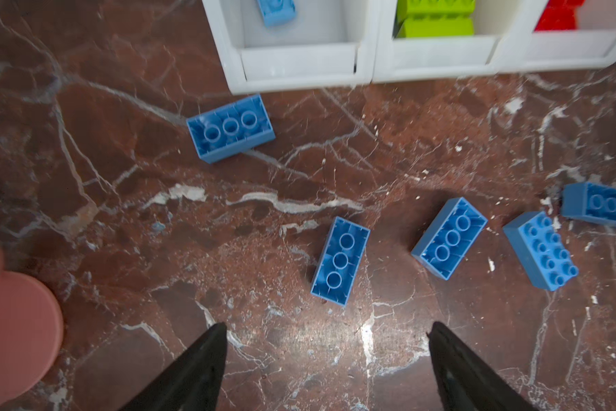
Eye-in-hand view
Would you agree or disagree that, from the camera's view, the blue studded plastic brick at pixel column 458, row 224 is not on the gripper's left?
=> agree
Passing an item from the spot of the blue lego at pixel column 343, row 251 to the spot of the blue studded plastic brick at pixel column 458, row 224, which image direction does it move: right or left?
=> right
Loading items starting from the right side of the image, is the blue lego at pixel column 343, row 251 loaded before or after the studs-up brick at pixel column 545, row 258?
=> after
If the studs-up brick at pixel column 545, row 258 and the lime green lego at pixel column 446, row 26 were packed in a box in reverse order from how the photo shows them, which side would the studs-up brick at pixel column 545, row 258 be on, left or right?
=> left
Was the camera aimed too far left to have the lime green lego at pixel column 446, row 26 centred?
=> yes
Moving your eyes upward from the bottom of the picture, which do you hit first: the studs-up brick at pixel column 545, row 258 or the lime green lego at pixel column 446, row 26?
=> the studs-up brick
